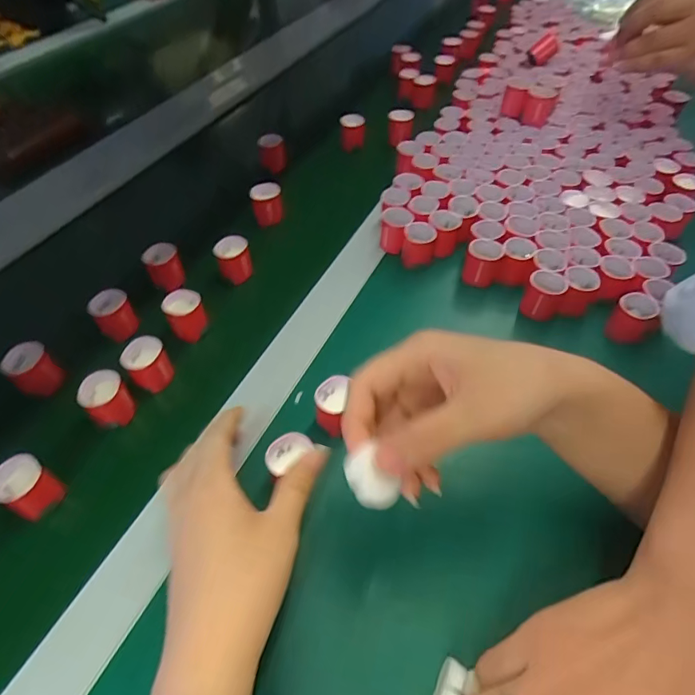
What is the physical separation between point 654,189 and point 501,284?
21.1 cm

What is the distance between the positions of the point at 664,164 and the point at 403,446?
1.674 ft

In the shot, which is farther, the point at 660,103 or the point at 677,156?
the point at 660,103

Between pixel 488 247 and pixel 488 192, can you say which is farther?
pixel 488 192

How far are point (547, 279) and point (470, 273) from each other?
6.8 centimetres

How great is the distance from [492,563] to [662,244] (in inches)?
13.16

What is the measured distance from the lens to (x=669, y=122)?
58.5cm

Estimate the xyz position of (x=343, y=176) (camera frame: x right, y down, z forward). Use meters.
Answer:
(-0.006, -0.231, 0.638)

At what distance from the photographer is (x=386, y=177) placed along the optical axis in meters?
0.632

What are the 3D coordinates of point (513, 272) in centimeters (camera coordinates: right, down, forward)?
(15.2, -6.8, 43.4)

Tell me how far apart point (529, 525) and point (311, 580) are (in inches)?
5.97

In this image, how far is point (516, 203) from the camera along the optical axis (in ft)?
1.567

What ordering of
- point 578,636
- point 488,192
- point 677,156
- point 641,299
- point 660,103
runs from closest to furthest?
point 578,636 < point 641,299 < point 488,192 < point 677,156 < point 660,103

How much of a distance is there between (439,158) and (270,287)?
0.778 feet

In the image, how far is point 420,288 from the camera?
46.9 cm

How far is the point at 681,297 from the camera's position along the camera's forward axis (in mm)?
247

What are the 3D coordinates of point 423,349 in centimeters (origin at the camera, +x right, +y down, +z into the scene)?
(3.7, 0.1, 23.0)

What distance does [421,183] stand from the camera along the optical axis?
0.495 m

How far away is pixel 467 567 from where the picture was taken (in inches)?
12.32

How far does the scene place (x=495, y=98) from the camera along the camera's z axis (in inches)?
24.29

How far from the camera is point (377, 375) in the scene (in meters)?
0.231

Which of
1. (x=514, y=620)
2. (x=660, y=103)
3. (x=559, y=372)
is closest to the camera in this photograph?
(x=559, y=372)

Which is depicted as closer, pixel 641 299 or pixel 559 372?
pixel 559 372
